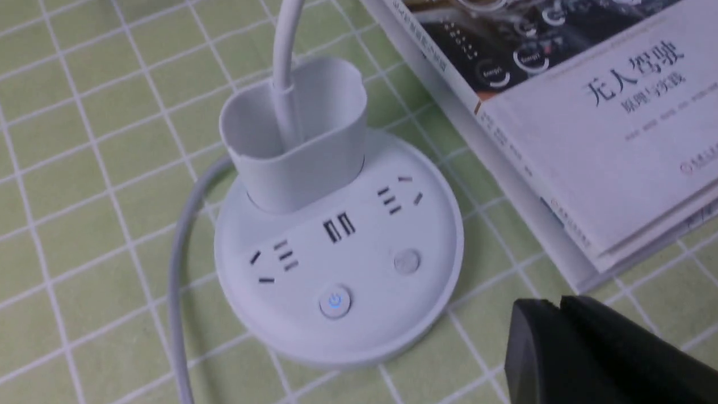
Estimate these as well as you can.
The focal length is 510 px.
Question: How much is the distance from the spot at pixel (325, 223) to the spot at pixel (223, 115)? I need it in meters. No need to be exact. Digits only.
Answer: 0.08

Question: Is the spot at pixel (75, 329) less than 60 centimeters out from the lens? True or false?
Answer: True

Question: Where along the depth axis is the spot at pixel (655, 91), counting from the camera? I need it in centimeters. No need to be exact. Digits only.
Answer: 31

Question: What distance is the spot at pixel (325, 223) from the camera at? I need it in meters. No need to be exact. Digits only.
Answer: 0.27

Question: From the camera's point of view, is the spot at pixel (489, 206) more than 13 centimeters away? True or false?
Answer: True

